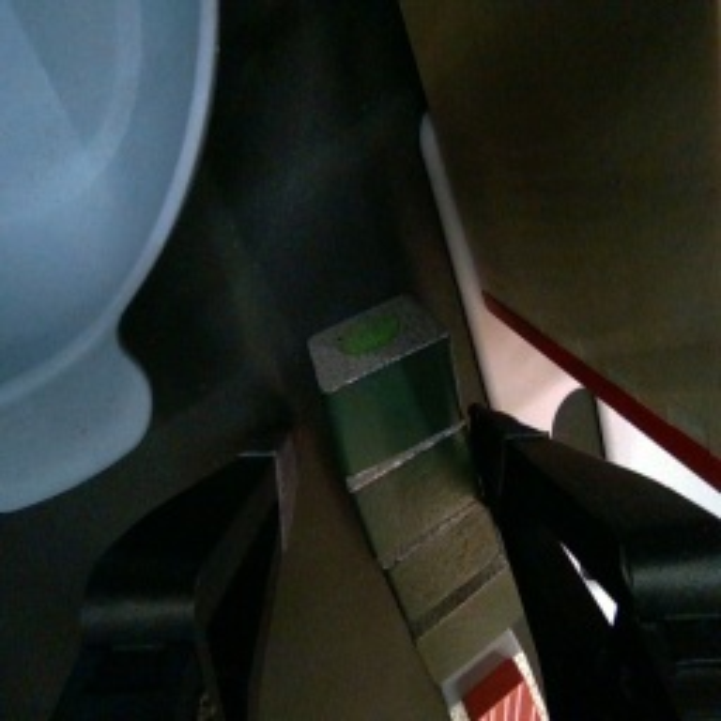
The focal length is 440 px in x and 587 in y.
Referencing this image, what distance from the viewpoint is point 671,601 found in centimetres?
7.0

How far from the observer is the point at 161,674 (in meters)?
0.07

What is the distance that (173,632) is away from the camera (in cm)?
6.9

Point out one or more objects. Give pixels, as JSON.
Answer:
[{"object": "pale blue bowl", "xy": [85, 226]}, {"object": "sushi roll", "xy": [381, 395]}]

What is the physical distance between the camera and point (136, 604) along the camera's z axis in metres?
0.07

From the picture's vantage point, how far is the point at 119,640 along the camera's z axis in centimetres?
6.9

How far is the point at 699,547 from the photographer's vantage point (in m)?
0.07
